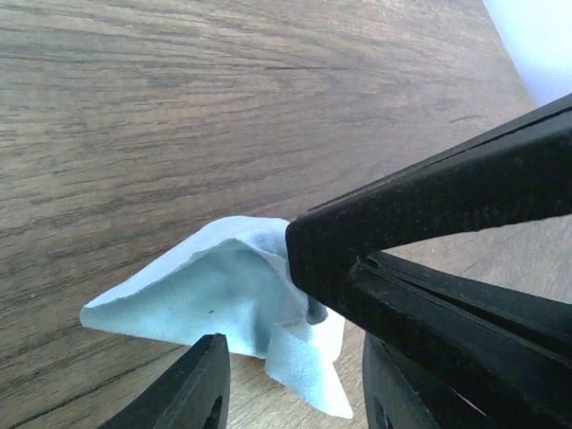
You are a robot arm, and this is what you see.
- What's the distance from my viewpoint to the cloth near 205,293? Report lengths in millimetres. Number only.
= 135
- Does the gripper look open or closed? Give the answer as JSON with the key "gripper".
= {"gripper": "closed"}
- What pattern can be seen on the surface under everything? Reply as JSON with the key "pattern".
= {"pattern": "wood grain"}
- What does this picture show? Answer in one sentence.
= A black gripper is at a folded, light blue piece of cloth on a brown wooden surface.
